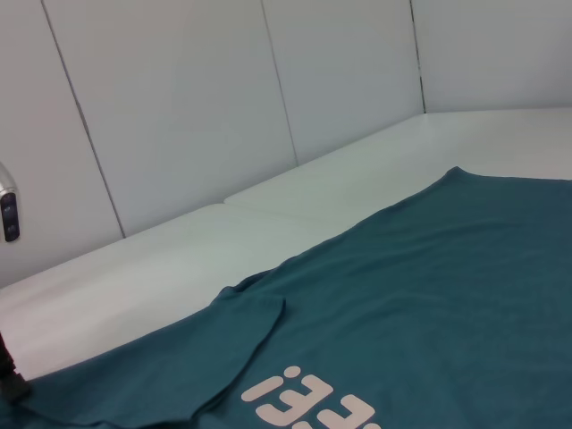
Input: Quick one: depth of the point at 354,248, in centimetres? Answer in JSON.
Output: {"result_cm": 64.4}
Input: How far back from the lens is the point at 89,328, in centimetres? Answer in JSON.
Output: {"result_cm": 61.4}
Input: Between the point at 194,389 and the point at 290,304, which is further from where the shot was taken? Answer in JSON.
Output: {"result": "point at 290,304"}
Input: Where along the depth axis is the point at 274,315, counting from the camera, in centimetres? Answer in JSON.
Output: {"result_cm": 53.6}
Input: How far from the camera would you say the point at 141,219 is, in centimetres? Answer in JSON.
Output: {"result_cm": 94.6}
